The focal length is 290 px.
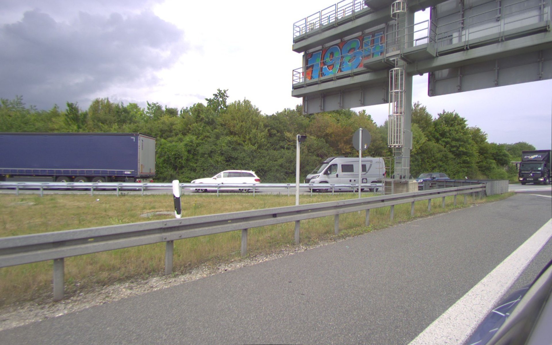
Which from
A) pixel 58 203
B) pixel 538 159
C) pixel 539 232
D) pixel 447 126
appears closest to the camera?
pixel 539 232

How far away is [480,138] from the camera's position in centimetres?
4328

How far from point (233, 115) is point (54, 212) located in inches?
838

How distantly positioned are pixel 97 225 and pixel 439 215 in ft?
33.7

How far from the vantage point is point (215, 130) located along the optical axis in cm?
2876

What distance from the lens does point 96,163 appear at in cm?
2016

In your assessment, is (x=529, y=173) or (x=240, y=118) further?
(x=529, y=173)

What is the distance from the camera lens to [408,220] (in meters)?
8.29

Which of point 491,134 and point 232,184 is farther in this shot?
point 491,134

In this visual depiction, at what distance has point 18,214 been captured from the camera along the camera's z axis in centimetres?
937

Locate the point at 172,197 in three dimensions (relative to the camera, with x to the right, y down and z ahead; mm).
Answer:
(-5064, 1372, 14563)

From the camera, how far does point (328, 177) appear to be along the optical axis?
19916 mm

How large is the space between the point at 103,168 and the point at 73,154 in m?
2.43

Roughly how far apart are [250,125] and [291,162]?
5597mm

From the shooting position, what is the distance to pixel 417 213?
30.7 ft

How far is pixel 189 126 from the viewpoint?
30.2 m

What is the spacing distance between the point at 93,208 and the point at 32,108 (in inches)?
1426

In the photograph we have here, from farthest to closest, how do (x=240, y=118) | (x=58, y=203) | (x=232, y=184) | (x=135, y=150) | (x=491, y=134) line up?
(x=491, y=134)
(x=240, y=118)
(x=135, y=150)
(x=232, y=184)
(x=58, y=203)

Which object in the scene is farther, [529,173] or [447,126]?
[447,126]

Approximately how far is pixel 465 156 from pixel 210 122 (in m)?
31.9

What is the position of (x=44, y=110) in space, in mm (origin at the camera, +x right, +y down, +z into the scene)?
(-30525, -7590, 38177)

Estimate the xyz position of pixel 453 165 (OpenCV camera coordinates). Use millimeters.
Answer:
(22496, -497, 35472)

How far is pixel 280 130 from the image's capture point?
32.6 meters
